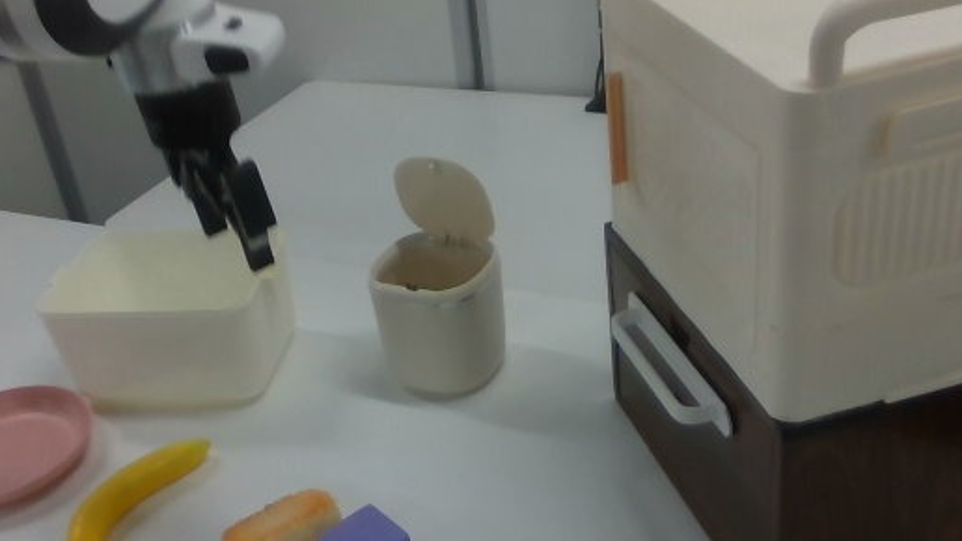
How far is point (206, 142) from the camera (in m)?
0.89
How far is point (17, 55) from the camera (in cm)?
77.3
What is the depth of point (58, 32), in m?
0.74
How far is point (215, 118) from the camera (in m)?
0.89
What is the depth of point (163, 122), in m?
0.88
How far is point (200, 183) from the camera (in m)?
0.92
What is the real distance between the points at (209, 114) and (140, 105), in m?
0.06
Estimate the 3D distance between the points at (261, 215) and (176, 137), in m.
0.09
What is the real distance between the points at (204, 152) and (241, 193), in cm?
5.0
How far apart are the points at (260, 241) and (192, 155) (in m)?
0.09
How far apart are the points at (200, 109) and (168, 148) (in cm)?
4.3
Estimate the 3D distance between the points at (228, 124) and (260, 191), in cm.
5.9
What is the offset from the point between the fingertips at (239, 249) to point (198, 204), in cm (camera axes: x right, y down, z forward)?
-3.8, -4.0, 0.9
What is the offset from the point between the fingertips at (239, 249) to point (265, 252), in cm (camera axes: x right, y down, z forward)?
3.1, 0.7, -5.0
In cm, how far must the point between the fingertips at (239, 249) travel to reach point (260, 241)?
6.1
